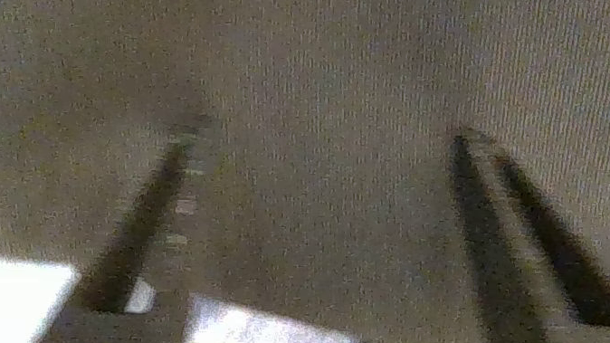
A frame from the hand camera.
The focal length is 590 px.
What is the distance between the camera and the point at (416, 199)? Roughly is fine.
0.14 meters
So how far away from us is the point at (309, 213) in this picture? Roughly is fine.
0.14 meters
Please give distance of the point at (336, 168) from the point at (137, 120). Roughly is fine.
0.05 meters
